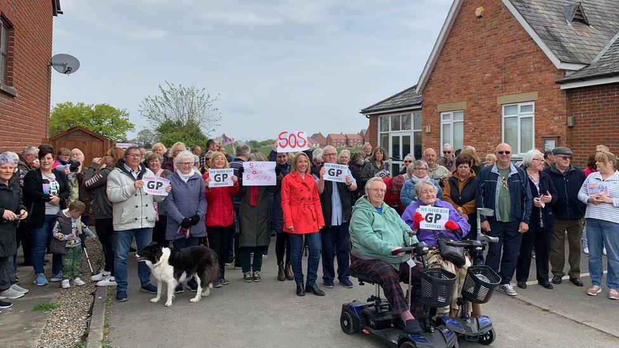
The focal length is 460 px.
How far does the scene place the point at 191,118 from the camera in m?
33.6

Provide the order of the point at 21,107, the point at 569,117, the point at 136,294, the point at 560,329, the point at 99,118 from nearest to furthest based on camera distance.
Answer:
the point at 560,329 → the point at 136,294 → the point at 21,107 → the point at 569,117 → the point at 99,118

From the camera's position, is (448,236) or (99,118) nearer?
(448,236)

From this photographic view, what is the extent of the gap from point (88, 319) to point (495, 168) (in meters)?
5.86

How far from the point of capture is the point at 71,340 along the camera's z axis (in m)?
5.07

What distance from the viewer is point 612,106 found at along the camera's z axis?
11656 millimetres

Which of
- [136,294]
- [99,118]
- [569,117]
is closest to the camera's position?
[136,294]

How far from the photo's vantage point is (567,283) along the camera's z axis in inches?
289

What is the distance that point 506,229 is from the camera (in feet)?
22.2

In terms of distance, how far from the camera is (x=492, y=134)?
1500 cm

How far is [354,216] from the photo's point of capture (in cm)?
536

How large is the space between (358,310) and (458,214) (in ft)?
5.79

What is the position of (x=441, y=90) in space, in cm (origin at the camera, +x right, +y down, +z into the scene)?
(487, -308, 1714)

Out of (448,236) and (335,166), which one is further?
(335,166)

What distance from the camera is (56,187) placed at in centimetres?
708

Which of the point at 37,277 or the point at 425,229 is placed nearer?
the point at 425,229

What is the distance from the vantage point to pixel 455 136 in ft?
55.1

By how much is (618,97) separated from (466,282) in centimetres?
972

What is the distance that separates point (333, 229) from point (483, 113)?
10205 mm

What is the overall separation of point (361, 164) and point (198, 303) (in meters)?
4.41

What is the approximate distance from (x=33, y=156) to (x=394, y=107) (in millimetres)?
14971

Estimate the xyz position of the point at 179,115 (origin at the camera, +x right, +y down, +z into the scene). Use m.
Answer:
(-9.55, -4.32, 33.91)

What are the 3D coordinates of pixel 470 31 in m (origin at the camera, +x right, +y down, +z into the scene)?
(5.51, -4.89, 15.88)
